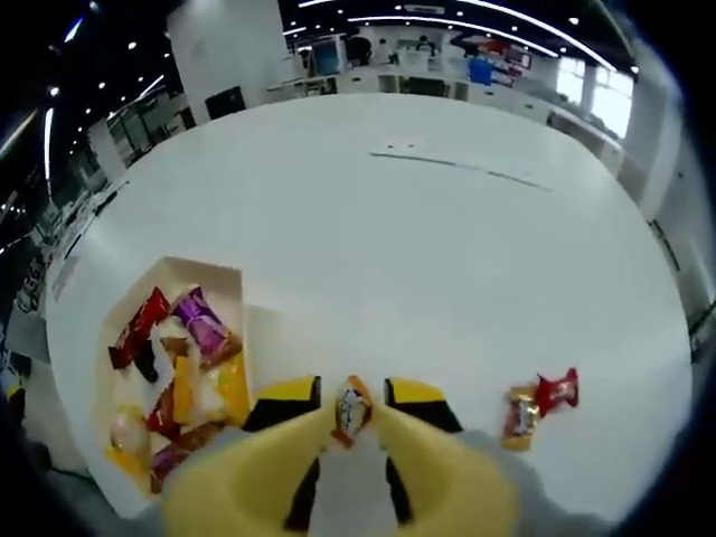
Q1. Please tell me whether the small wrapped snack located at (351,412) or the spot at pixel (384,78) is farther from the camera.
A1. spot at pixel (384,78)

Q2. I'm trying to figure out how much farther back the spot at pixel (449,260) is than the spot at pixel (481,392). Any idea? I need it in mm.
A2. 67

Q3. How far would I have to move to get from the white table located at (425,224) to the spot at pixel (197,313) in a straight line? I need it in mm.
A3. 212

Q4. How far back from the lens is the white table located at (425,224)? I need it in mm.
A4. 217

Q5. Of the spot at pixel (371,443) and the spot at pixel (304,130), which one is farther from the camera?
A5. spot at pixel (304,130)

